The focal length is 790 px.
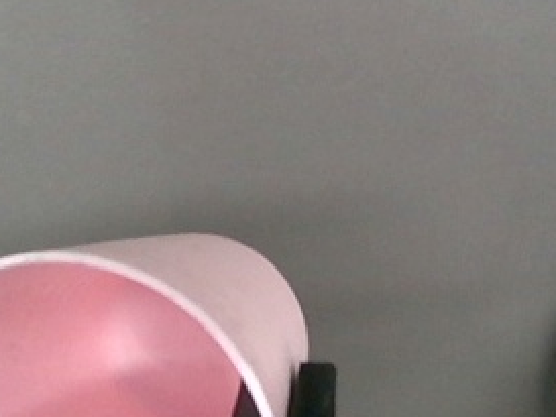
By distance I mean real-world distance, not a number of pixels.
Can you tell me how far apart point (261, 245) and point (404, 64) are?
120 millimetres

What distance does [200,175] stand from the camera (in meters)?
0.413

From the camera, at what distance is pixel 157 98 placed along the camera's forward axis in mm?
406

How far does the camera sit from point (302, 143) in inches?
15.91

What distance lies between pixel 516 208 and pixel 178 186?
0.176 m

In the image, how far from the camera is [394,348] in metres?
0.426

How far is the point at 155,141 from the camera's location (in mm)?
411

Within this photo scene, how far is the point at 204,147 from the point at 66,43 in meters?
0.088

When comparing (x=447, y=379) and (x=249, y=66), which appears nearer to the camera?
(x=249, y=66)

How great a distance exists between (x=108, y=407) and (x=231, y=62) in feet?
0.716

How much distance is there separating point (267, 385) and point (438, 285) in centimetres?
28.7

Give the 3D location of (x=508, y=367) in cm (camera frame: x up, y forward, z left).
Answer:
(-8.5, 42.3, -12.3)

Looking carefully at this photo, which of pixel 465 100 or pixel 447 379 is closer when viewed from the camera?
pixel 465 100

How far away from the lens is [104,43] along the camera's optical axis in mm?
402

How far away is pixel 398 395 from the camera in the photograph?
43.3 cm

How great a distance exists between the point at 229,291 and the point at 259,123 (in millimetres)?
239

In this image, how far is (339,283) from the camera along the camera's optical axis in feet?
1.380

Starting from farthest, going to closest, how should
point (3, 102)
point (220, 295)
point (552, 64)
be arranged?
1. point (3, 102)
2. point (552, 64)
3. point (220, 295)

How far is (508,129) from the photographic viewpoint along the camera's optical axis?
39.2cm

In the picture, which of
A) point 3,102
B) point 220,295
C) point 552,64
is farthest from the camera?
point 3,102

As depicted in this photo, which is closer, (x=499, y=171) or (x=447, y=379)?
(x=499, y=171)

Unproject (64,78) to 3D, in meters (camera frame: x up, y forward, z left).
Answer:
(0.067, 0.408, 0.110)

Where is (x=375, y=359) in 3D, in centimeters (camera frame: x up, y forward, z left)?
(-8.0, 42.9, -5.3)
